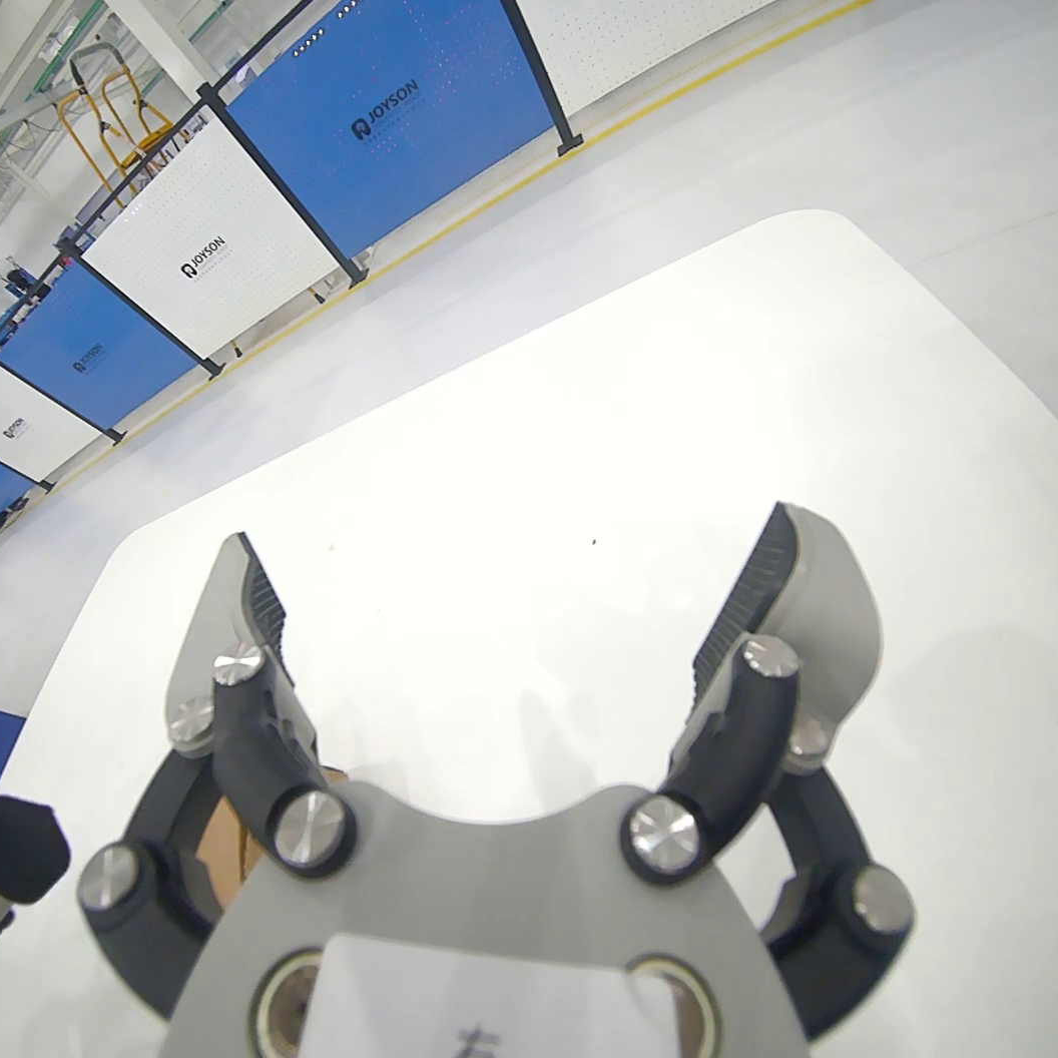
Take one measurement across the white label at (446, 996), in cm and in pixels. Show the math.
Actual size ≈ 3.5 cm
Opposite edges: (313, 996), (670, 996)
Size in pixels = 670 - 313 = 357 px
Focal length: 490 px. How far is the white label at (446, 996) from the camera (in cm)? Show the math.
Depth = focal length × actual size / size in pixels = 490 × 3.5 / 357 = 4.8 cm
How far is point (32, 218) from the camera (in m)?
3.71
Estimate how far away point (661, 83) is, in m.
2.33
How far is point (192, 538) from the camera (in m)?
0.62
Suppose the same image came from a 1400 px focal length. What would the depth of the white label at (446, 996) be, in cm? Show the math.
Depth = focal length × actual size / size in pixels = 1400 × 3.5 / 357 = 13.7 cm
